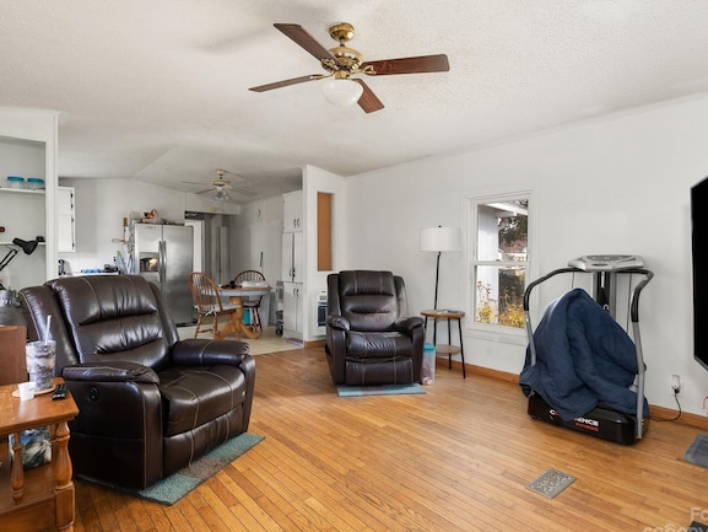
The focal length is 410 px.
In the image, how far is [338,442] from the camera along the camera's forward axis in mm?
2732

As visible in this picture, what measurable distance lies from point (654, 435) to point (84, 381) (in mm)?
3519

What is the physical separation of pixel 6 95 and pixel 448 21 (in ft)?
10.7

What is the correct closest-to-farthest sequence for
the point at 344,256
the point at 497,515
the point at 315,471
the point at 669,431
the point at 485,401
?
the point at 497,515 < the point at 315,471 < the point at 669,431 < the point at 485,401 < the point at 344,256

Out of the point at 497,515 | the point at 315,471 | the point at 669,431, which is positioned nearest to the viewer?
the point at 497,515

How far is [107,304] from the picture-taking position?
266 centimetres

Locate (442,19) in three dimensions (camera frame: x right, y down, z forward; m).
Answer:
(0.45, -1.27, 2.09)

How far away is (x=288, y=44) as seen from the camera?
237cm

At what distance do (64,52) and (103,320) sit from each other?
1.63 meters

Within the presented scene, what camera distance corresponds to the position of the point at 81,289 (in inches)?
101

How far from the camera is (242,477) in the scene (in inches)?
91.2

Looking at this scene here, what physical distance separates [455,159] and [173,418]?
372 centimetres

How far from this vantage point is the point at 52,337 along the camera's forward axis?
2.29m

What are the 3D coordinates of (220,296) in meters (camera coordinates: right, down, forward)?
(-1.97, 0.45, 6.17)

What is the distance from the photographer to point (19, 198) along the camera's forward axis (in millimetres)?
3781

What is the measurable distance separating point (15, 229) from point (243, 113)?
7.53 feet

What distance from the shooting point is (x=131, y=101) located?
10.9 feet

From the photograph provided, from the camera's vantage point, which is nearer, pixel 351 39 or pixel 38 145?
pixel 351 39

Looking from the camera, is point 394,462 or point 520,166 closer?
point 394,462

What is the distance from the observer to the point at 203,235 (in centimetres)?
795

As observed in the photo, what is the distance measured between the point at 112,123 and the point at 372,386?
11.4ft

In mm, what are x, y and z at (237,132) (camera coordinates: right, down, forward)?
(-1174, -1354, 4182)

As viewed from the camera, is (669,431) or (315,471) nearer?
(315,471)
